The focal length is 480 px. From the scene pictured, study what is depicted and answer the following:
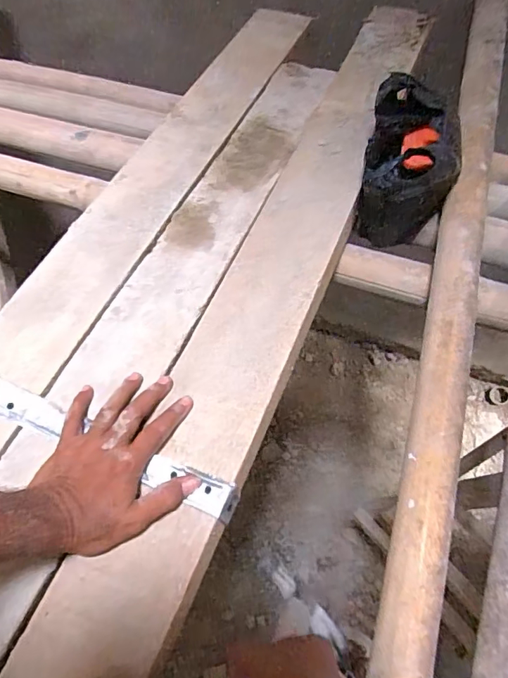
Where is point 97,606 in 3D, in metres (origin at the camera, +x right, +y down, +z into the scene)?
(-0.138, 0.236, 0.427)

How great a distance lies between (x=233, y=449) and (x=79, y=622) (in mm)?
199

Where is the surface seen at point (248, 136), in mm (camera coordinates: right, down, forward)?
(-8, -324, 766)

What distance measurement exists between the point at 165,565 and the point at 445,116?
2.206 ft

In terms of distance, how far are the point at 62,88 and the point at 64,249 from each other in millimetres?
572

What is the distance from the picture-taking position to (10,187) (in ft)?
2.903

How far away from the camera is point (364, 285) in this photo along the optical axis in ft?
2.313

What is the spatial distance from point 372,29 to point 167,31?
73.8 cm

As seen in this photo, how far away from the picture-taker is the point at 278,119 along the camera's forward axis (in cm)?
79.0

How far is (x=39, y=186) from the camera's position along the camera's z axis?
0.860 meters

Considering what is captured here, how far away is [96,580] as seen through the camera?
437 millimetres

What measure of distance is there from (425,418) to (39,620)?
16.54 inches

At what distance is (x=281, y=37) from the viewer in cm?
95.8

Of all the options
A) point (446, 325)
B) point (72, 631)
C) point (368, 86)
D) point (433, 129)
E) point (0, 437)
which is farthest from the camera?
point (368, 86)

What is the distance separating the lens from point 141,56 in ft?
4.881

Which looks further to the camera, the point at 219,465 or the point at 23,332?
the point at 23,332

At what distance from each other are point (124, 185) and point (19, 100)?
0.504 m

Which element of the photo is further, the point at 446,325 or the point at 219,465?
the point at 446,325

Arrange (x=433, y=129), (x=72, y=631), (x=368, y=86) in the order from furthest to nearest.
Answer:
(x=368, y=86)
(x=433, y=129)
(x=72, y=631)

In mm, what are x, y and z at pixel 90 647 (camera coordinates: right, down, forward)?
(-139, 262, 412)

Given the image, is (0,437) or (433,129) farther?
(433,129)

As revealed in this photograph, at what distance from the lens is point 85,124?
96.5 centimetres

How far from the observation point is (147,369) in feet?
1.776
